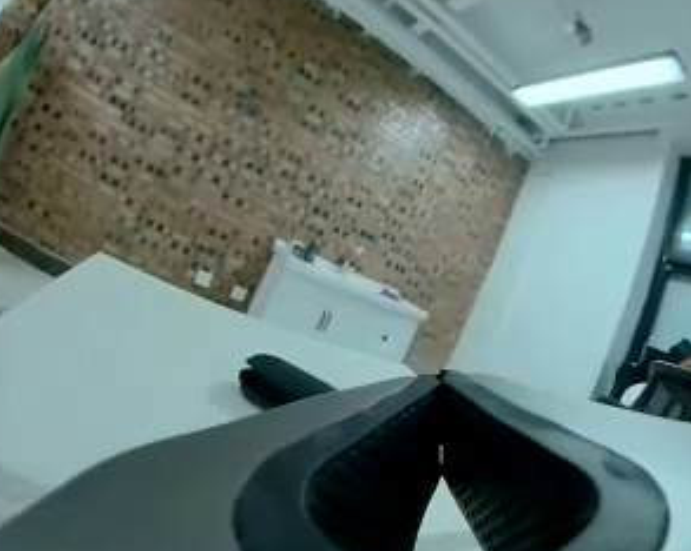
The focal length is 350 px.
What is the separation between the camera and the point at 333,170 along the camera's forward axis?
8.366ft

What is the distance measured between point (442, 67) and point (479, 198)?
1.22 m

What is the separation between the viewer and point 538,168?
2.99 metres

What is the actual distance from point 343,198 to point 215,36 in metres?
1.45

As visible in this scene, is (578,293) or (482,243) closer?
(578,293)

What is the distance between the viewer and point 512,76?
2285 mm

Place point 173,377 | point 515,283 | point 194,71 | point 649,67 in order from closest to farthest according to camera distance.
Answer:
point 173,377, point 649,67, point 194,71, point 515,283

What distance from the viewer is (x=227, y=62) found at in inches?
84.26

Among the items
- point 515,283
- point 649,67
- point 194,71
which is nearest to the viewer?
point 649,67

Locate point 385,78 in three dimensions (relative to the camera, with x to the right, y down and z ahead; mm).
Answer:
(264, -1506, 2478)

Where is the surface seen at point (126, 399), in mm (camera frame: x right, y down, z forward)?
(-250, 145, 398)

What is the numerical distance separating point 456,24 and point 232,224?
2090mm

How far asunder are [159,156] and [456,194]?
228.2cm

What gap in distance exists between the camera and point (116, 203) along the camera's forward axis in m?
2.18

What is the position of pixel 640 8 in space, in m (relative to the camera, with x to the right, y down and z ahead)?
(1.688, -1.538, 1.264)

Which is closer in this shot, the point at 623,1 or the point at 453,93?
the point at 623,1

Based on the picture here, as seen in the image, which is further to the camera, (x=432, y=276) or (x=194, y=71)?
(x=432, y=276)

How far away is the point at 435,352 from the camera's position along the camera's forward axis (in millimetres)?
3210

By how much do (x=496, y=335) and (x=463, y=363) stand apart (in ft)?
1.37

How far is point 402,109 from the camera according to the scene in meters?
2.58

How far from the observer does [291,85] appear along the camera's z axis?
90.55 inches

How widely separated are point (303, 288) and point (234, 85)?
141.1 cm

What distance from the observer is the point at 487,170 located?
2.96 metres
